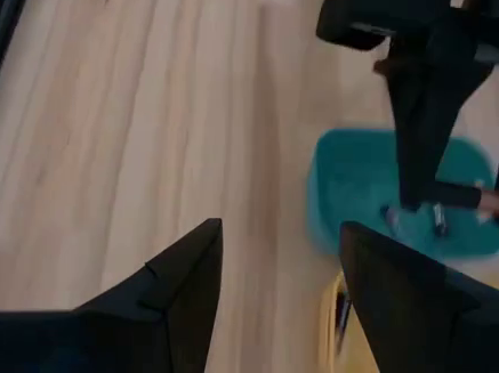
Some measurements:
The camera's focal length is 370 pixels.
Determine the left-right offset of the teal tray at 353,169 from the fingertips. (in m)
0.092 meters right, approximately.

Would the teal tray at 353,169 remain out ahead of the end effector after it moves 0.2 meters forward? Answer yes or no.
Yes

